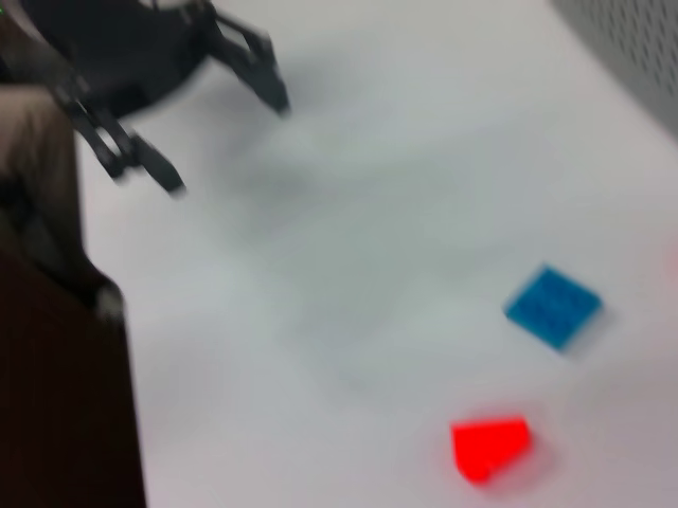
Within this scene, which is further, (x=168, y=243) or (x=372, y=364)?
(x=168, y=243)

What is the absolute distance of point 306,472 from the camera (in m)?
0.310

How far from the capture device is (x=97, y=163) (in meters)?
0.498

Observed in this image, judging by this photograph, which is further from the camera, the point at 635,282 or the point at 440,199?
the point at 440,199

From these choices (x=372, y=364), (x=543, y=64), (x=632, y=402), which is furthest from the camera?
(x=543, y=64)

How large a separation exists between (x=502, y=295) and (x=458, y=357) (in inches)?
1.55

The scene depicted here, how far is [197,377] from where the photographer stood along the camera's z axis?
361 mm

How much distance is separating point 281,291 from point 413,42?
8.11 inches

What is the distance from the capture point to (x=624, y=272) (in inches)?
12.23

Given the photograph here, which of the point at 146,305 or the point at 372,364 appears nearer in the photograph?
the point at 372,364

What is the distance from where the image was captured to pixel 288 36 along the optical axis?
1.656ft

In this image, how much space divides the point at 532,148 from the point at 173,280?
232mm

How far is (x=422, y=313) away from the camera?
1.098ft

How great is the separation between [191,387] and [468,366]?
0.154 metres

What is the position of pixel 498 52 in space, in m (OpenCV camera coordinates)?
(0.099, -0.133, 0.419)

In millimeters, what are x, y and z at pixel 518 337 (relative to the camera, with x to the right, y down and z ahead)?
(83, 39, 311)

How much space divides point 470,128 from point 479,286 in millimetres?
111

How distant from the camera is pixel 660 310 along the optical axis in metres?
0.295

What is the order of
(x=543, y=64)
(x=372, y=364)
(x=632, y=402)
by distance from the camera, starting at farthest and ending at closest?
(x=543, y=64) → (x=372, y=364) → (x=632, y=402)

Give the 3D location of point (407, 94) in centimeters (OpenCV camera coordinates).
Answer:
(4.1, -10.8, 42.6)

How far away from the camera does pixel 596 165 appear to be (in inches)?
13.70

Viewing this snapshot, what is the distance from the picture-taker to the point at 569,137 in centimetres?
36.4

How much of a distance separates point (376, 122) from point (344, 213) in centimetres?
7.4
